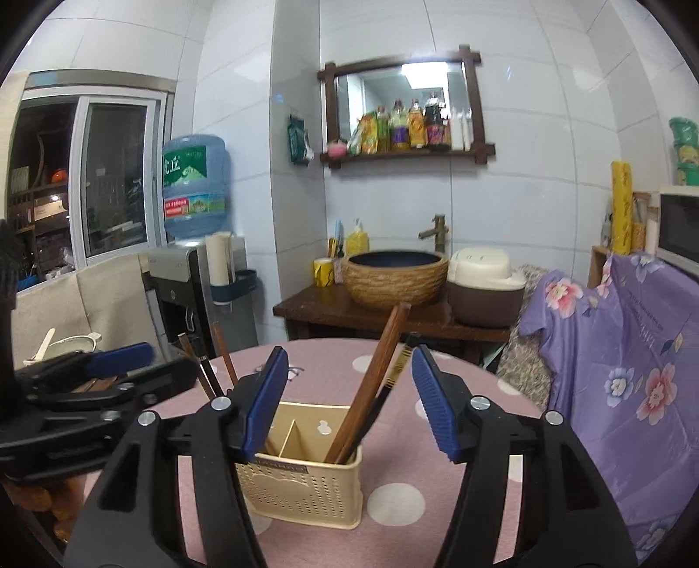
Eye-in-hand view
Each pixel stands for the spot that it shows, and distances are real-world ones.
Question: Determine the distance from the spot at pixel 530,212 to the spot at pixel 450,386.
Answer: approximately 115.2 centimetres

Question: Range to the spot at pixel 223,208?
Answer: approximately 92.7 centimetres

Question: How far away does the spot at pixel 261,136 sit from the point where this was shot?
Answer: approximately 84.9 centimetres

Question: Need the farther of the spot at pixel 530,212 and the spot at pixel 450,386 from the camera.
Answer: the spot at pixel 530,212

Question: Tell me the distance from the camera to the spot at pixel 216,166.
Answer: approximately 83.4 centimetres

